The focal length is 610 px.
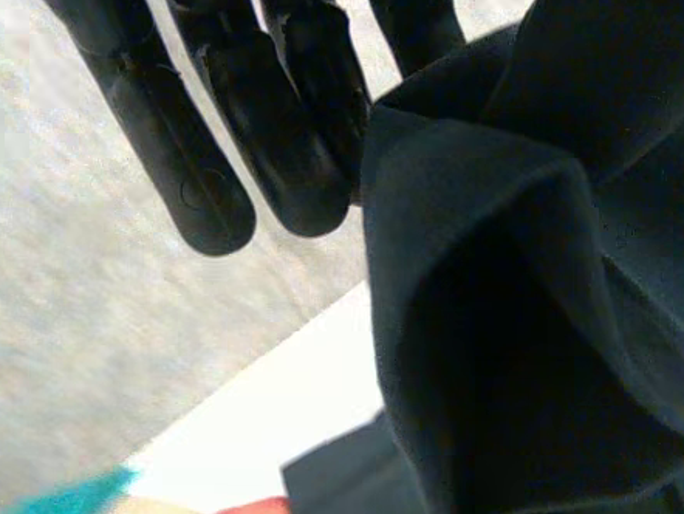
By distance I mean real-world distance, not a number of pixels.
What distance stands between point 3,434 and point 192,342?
7.98 inches

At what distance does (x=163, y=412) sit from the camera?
0.70m

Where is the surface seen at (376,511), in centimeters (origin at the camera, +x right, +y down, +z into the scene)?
(2.2, 15.6, 37.5)

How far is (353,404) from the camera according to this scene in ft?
1.75

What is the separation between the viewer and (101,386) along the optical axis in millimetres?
672

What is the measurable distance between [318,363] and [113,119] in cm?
33.8

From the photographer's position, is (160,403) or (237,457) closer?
(237,457)

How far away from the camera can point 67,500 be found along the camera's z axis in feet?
1.41

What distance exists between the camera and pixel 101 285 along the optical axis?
2.178 feet

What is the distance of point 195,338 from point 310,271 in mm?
159

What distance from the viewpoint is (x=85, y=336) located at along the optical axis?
2.172 feet

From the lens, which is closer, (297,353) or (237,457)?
(237,457)

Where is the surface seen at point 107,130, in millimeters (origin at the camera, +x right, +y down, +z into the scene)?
(-248, -135, 655)

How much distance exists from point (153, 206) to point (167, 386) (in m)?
0.20

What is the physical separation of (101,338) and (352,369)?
278mm

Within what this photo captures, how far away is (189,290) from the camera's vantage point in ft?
2.31

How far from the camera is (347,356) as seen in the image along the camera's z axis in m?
0.62

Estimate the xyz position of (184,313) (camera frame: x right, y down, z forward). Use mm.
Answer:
(-178, 64, 705)

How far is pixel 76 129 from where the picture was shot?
0.64 m

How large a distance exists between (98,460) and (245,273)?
0.838 ft
